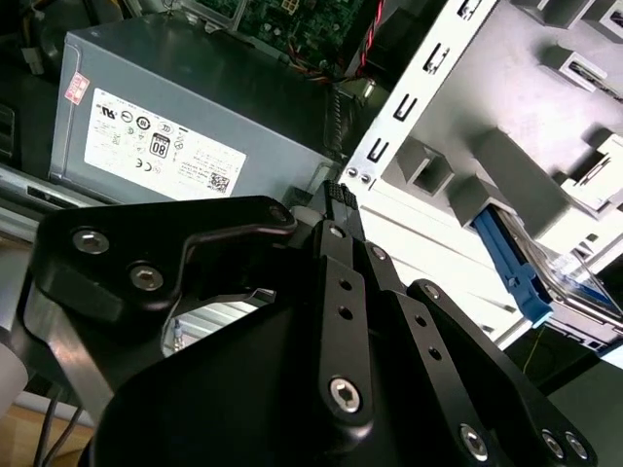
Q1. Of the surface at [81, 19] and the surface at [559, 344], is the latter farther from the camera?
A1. Yes

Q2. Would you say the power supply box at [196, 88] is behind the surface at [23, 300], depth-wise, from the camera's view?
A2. Yes

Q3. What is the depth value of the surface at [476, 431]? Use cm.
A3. 6.8cm

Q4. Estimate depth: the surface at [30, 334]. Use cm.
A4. 7.8cm

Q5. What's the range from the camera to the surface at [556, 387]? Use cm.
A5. 178.4cm

